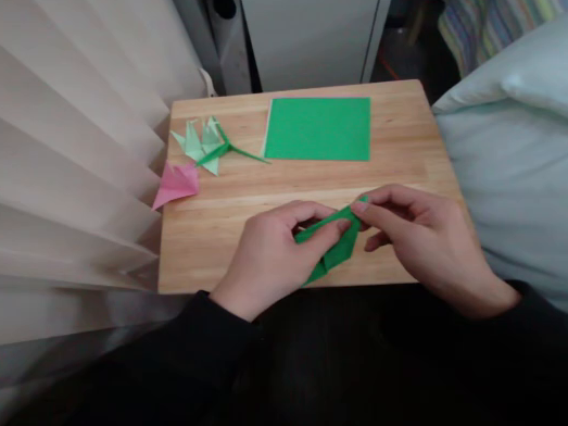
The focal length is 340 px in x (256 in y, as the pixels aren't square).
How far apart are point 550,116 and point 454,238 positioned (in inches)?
12.22

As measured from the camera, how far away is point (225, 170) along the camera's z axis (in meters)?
0.497

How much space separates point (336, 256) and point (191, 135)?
0.320 m

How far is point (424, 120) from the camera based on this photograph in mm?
509

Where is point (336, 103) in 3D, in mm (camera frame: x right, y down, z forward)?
(81, -226, 530)

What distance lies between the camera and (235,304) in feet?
0.806

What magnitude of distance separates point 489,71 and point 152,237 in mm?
531

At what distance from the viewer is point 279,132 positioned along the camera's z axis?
515mm

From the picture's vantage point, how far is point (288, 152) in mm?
499

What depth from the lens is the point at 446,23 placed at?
0.754 m

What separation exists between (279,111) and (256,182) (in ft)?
0.538

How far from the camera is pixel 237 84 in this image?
88.9cm

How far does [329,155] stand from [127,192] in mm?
277

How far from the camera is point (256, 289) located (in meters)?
0.251

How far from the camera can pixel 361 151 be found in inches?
19.29

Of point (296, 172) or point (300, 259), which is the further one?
point (296, 172)

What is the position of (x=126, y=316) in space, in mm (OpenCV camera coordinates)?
(-211, 184, 458)

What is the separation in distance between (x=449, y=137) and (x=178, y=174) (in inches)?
15.66

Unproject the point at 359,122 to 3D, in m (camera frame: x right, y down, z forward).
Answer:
(0.112, -0.179, 0.513)
